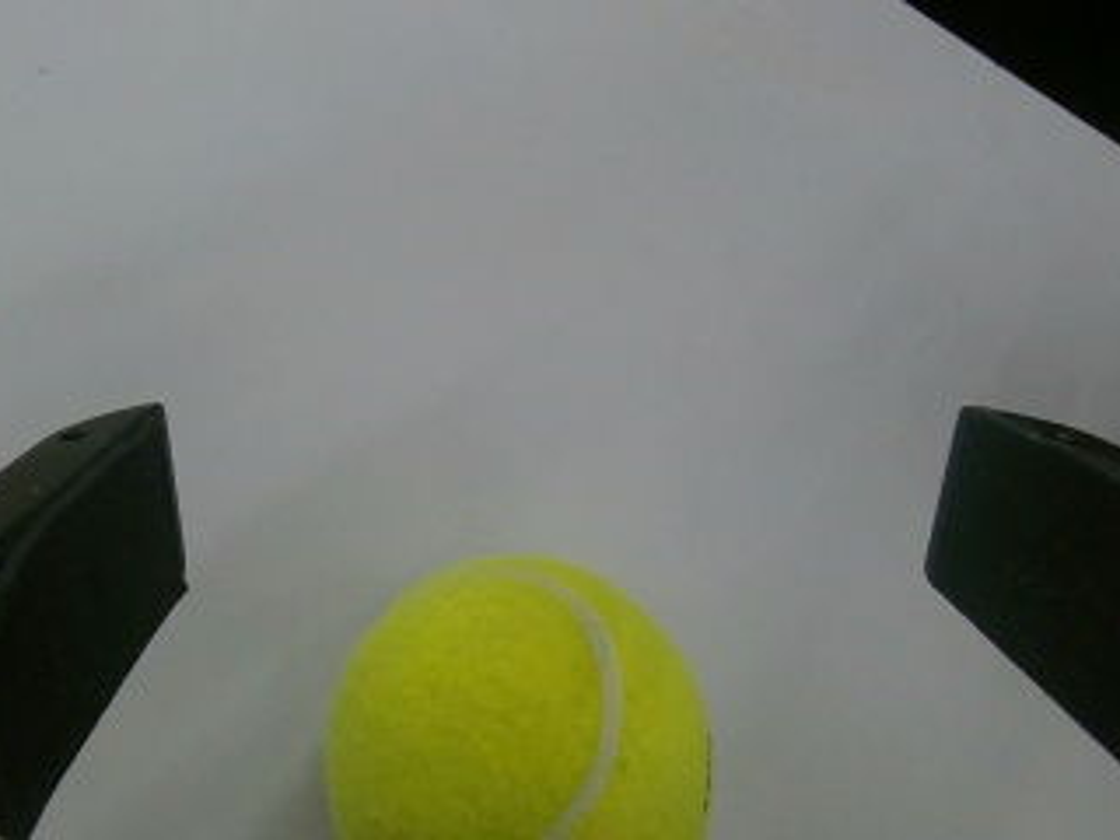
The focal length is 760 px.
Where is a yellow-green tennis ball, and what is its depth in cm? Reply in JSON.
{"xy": [519, 733], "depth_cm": 10.6}
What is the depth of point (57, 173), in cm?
21.5
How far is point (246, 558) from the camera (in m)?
0.174
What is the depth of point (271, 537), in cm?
17.8
